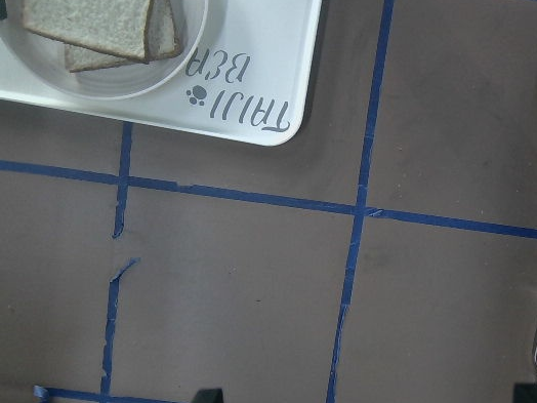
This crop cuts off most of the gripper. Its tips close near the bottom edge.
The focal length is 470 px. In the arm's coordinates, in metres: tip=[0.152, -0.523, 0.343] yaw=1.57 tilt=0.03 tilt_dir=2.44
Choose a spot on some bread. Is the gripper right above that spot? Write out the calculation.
Bread: at (100, 14)
Where the gripper would land: (335, 258)
Offset right in the image ≈ -0.213 m
Offset up in the image ≈ 0.236 m
Image right, in the arm's axes = (cos(yaw), sin(yaw)) = (cos(1.57), sin(1.57)) = (0.001, 1.000)
Image up, in the arm's axes = (-sin(yaw), cos(yaw)) = (-1.000, 0.001)
Move = offset right · image right + offset up · image up = -0.213 · (0.001, 1.000) + 0.236 · (-1.000, 0.001) = (-0.236, -0.213) m
Target = tip + move = (0.152, -0.523) + (-0.236, -0.213) = (-0.084, -0.736) m
Distance to move = √((-0.236)² + (-0.213)²) = 0.318 m
Lined up (within 0.02 m)? 0.318 ≥ 0.02, so no
